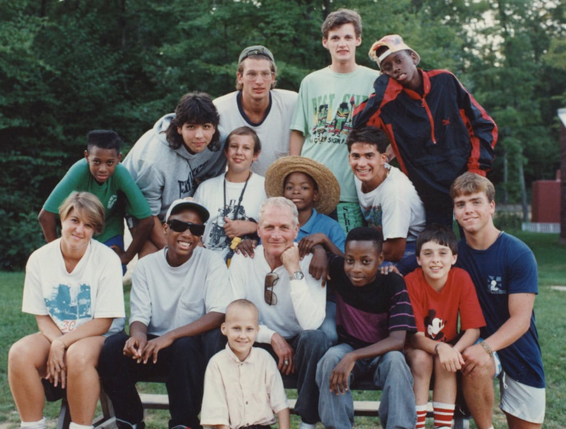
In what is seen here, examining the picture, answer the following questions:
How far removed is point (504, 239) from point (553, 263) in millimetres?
16570

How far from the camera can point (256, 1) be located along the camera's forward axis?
52.3 feet

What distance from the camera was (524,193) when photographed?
35250 mm

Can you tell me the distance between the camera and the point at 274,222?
3740mm

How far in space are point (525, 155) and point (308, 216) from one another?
38.6m

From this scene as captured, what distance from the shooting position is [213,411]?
3.41 metres

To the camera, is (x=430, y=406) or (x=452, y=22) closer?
(x=430, y=406)

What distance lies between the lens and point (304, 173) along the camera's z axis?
13.9ft

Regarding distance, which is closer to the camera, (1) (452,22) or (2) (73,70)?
(2) (73,70)

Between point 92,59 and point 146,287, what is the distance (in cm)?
1506

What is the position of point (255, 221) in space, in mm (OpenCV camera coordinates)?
(-209, 56, 4375)

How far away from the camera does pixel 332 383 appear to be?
3.32 metres

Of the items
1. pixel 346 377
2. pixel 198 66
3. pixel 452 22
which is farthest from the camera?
pixel 452 22

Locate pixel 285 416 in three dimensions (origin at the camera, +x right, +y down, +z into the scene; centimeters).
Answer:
(1, 119, 346)

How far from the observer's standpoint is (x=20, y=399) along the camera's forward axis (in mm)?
3523

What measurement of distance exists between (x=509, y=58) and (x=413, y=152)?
98.0 feet

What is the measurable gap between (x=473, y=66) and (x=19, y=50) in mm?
25970

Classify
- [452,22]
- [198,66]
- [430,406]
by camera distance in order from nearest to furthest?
[430,406], [198,66], [452,22]

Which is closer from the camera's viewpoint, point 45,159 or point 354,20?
point 354,20

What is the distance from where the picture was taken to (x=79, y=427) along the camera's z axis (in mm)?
3547

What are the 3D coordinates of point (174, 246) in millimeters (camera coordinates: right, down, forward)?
(-721, 211, 3887)

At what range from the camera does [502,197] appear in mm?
37969

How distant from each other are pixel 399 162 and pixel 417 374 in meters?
1.59
